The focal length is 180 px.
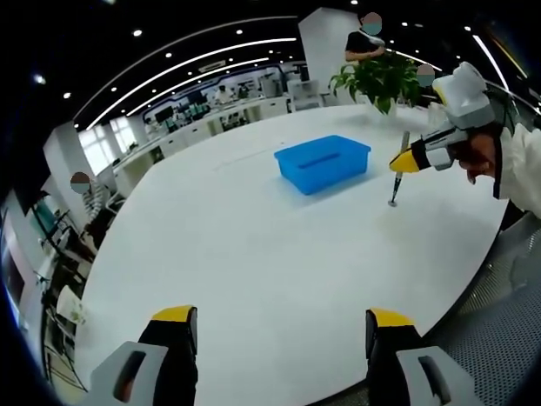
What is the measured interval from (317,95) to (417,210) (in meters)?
2.74

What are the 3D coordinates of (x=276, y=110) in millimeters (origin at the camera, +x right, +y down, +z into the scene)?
(63, -1357, 2454)

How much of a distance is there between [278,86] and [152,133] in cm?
405.3

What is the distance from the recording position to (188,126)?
231.2 cm

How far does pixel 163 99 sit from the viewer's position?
14.121 ft

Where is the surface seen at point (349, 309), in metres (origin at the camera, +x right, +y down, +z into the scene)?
(0.079, 0.107, 0.149)

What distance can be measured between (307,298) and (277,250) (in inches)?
3.16

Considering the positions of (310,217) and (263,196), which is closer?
(310,217)

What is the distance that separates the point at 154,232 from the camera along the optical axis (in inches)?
13.91

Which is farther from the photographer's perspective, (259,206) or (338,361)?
(259,206)

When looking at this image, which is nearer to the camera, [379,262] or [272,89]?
[379,262]

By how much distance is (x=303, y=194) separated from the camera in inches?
12.62

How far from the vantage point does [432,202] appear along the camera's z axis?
22.7 cm

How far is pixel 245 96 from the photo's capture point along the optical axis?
4.76 m

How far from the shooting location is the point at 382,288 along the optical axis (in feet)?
0.51

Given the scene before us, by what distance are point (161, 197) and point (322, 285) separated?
518 mm

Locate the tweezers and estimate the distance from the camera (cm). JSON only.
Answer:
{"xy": [398, 175], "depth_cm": 22.0}

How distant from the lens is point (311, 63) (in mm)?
2735
